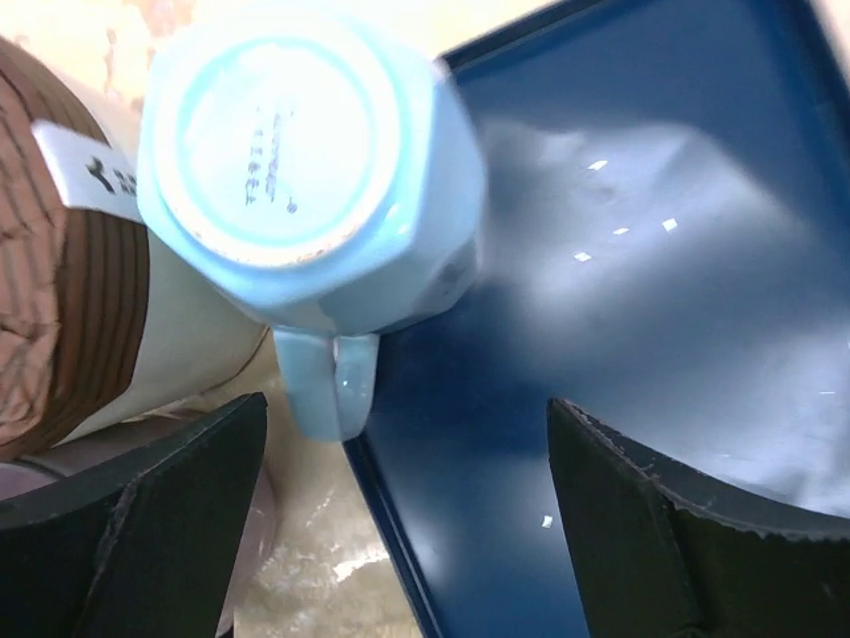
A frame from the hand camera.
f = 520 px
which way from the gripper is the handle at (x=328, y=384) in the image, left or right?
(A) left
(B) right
(A) left
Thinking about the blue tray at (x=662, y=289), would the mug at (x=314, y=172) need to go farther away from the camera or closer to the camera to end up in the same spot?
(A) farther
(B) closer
(A) farther
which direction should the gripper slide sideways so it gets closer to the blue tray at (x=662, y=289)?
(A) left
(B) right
(B) right
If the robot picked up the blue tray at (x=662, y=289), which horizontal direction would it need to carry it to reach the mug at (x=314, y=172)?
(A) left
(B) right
(A) left
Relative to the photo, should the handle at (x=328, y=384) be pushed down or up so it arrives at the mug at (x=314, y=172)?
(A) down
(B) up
(B) up
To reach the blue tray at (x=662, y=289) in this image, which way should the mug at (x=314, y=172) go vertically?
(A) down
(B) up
(A) down
